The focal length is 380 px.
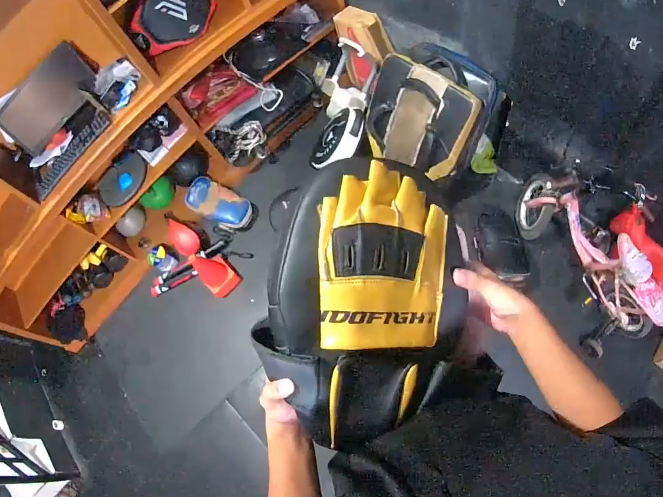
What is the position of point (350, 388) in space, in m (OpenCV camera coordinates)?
(0.022, 0.158, 0.408)

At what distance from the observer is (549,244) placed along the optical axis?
54.06 inches

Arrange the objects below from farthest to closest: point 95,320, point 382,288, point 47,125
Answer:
1. point 95,320
2. point 47,125
3. point 382,288

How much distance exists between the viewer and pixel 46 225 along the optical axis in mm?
1259

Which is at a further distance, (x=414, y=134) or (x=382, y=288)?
(x=414, y=134)

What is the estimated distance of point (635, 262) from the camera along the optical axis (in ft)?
3.39

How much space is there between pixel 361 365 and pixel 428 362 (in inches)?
3.36

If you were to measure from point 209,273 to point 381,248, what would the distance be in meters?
1.51

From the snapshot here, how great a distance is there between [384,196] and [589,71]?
1.14 m

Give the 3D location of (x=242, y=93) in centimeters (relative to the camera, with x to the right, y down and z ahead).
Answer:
(-42.7, -75.2, 169.2)

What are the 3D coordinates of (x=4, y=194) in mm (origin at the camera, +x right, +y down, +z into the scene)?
(-1389, -218, 1155)

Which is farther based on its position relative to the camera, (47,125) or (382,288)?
(47,125)

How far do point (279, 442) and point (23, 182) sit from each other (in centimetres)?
150.1

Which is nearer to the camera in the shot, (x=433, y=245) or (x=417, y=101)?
(x=433, y=245)

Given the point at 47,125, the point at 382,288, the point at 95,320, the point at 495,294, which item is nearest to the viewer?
the point at 382,288

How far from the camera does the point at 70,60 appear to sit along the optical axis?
1118 millimetres

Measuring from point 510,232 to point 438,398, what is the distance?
1292 mm

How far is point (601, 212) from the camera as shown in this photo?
119.8 centimetres

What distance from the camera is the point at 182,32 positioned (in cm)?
124.3

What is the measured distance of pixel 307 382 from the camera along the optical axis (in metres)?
0.40

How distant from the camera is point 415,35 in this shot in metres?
1.47

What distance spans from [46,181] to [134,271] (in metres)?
0.78

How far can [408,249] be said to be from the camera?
1.297 ft
